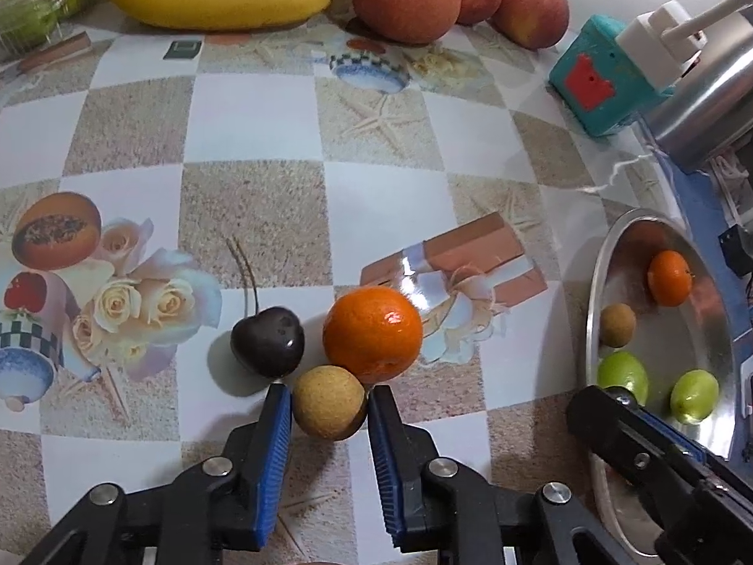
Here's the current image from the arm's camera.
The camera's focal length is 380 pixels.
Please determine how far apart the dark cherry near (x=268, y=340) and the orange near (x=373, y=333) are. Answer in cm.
3.7 centimetres
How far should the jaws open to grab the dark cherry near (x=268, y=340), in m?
0.026 metres
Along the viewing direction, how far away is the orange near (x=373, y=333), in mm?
125 millimetres
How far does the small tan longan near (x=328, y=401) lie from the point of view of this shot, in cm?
11.7 centimetres
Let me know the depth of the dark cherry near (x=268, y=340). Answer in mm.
133 millimetres
